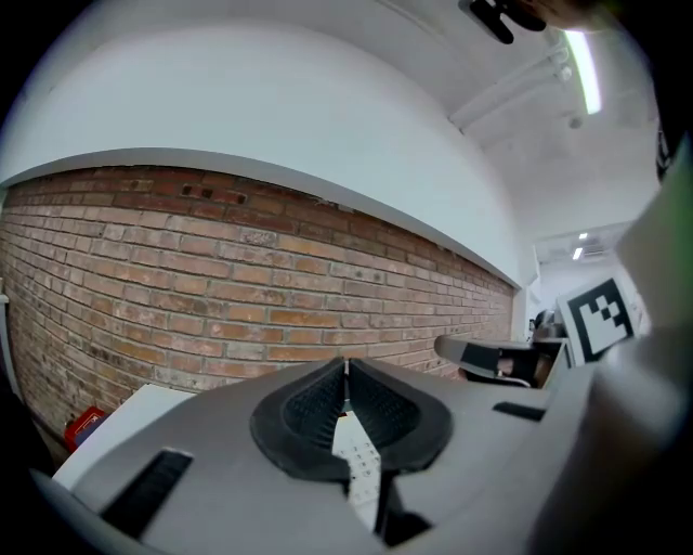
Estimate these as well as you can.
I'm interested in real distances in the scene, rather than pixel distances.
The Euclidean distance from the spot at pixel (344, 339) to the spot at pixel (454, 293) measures 778 millimetres.
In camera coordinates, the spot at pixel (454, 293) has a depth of 920 millimetres.
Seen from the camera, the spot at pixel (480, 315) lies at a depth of 1105 millimetres.
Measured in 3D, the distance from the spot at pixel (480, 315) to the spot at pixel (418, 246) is 924 millimetres.
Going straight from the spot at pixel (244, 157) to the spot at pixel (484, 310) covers 1785 millimetres.
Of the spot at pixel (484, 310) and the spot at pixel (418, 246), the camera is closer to the spot at pixel (418, 246).
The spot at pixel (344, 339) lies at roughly 571 millimetres from the camera.
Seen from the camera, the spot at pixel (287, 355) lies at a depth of 478 millimetres.
